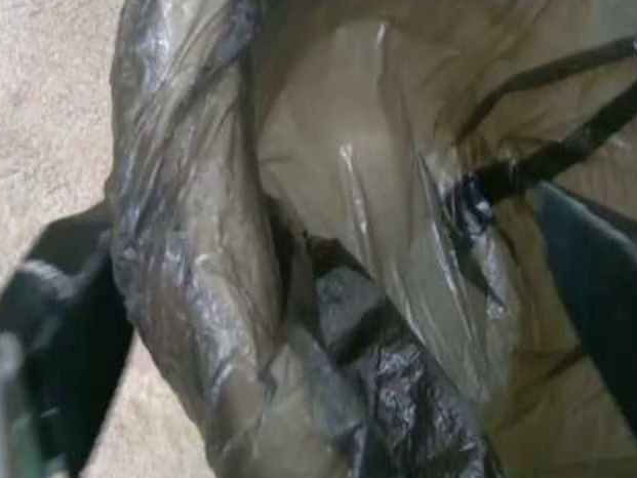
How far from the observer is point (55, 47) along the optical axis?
0.316 meters

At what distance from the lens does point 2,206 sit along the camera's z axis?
288mm

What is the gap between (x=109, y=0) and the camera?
0.333 meters

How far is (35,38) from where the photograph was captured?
1.031 feet

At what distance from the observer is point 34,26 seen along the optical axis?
31.6 cm

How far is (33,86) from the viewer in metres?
0.307

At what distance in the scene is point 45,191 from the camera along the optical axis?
0.972 feet
